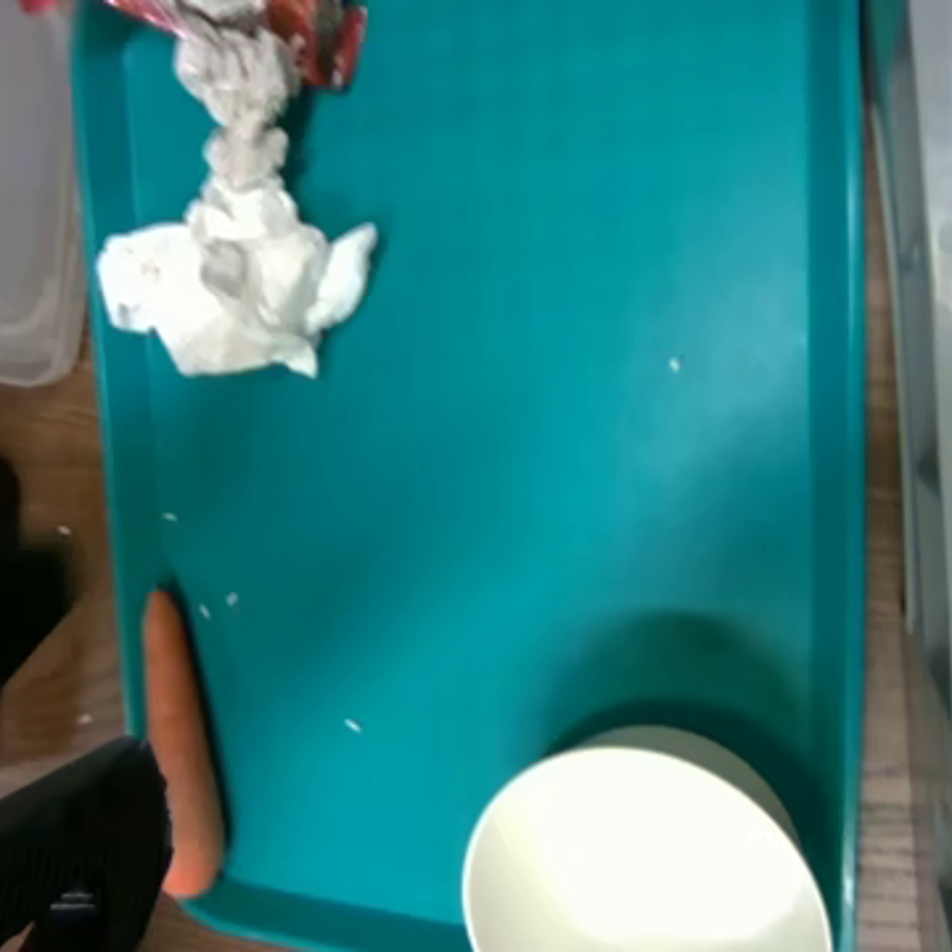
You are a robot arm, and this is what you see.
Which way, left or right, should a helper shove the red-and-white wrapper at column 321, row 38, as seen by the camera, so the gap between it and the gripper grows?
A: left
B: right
A
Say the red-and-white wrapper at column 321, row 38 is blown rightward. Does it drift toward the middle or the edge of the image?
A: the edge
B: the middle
B
